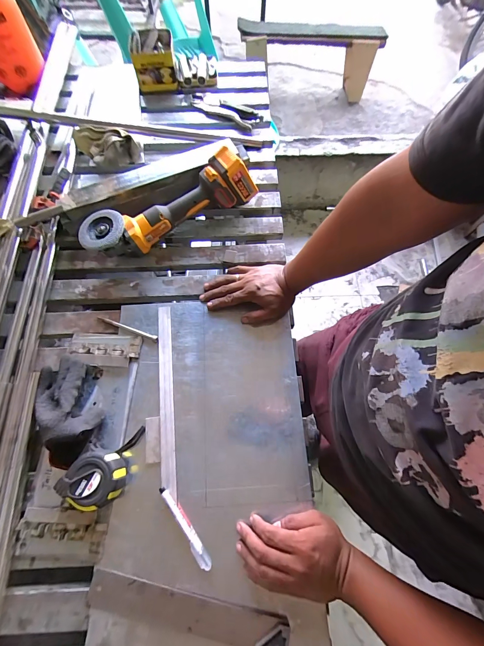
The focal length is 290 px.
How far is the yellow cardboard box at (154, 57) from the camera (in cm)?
82.4
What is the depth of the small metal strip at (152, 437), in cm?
50.0
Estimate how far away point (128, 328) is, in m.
0.57
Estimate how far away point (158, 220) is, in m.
0.57
